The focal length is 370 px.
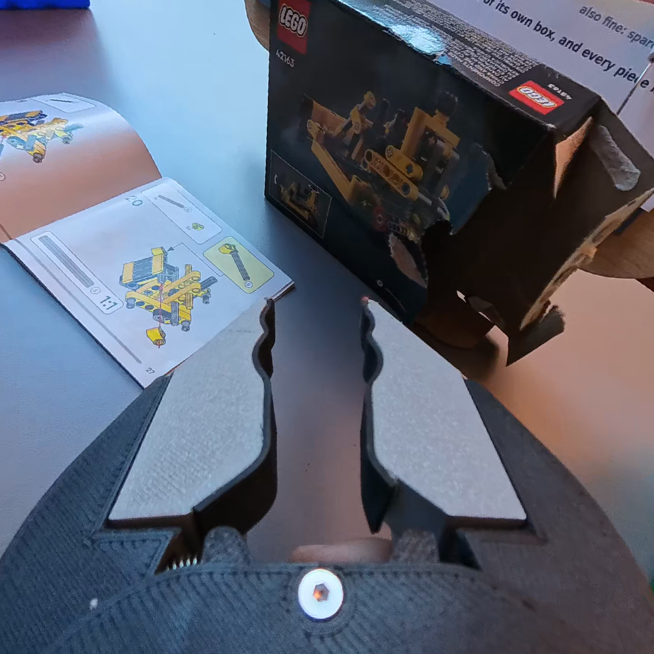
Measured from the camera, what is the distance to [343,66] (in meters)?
0.167

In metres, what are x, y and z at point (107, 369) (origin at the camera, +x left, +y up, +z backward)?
(0.103, -0.020, -0.172)

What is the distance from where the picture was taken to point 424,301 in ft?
0.674

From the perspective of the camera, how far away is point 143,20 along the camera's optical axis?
37.4cm

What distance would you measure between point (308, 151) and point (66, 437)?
18.3 centimetres

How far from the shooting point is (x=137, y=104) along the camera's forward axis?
0.963 feet

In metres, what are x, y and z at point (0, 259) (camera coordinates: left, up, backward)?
(0.170, 0.035, -0.192)

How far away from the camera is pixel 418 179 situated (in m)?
0.169

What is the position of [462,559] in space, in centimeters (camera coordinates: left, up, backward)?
(-2.2, -3.8, -6.0)

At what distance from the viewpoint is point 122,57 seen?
328 mm

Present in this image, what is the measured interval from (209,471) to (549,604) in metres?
0.057

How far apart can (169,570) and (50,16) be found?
48.0 centimetres

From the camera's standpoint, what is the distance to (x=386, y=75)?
6.09 inches

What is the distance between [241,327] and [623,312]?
29.2 centimetres

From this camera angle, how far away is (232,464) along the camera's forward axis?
71mm

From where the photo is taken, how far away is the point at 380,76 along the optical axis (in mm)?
157
